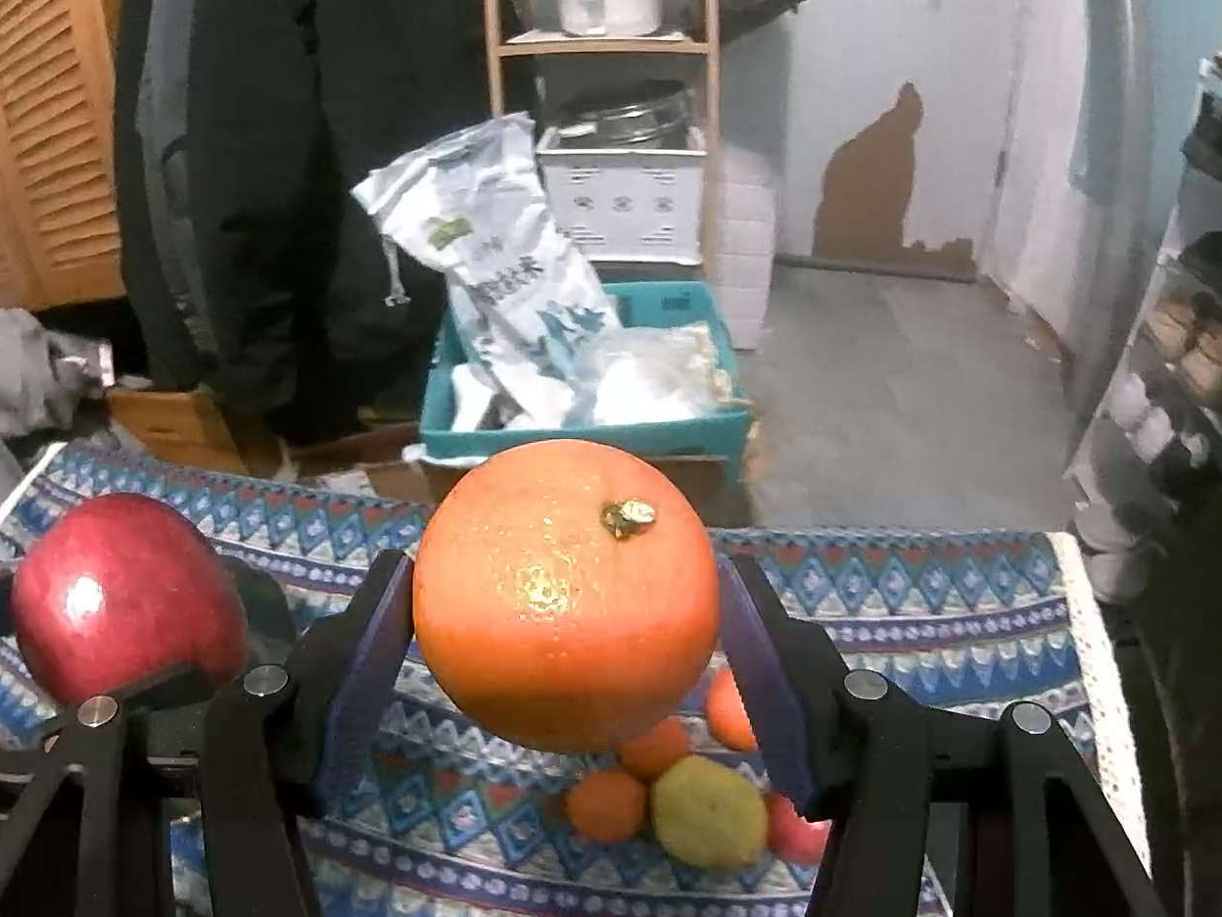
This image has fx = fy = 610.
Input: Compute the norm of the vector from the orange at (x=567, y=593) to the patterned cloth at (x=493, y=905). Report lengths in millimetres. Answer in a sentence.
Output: The Euclidean distance from the orange at (x=567, y=593) to the patterned cloth at (x=493, y=905) measures 312 mm.
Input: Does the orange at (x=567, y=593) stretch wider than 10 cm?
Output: No
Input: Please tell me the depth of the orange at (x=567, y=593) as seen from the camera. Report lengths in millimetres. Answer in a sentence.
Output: Looking through the camera, the orange at (x=567, y=593) is about 94 mm away.
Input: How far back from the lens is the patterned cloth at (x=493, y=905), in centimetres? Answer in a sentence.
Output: The distance between the lens and the patterned cloth at (x=493, y=905) is 26.4 cm.
